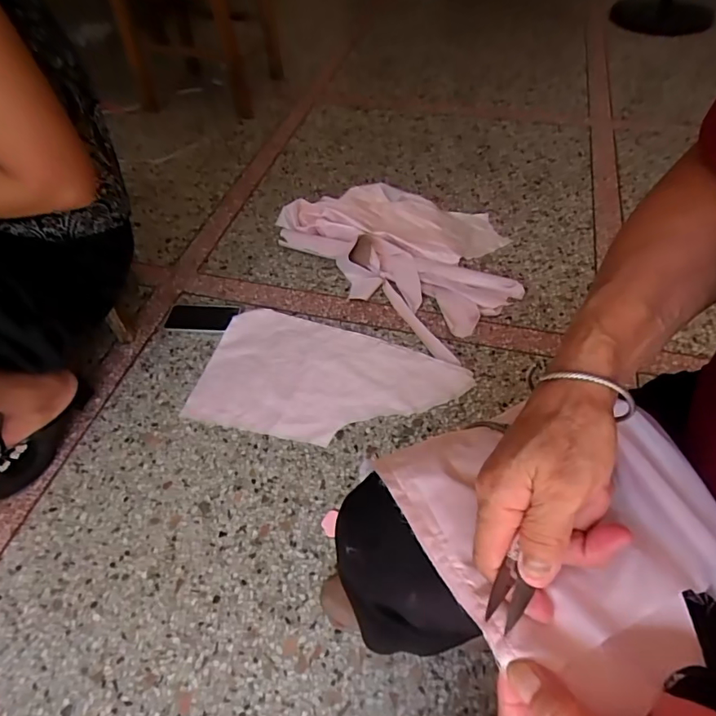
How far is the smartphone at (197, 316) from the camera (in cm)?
109.2
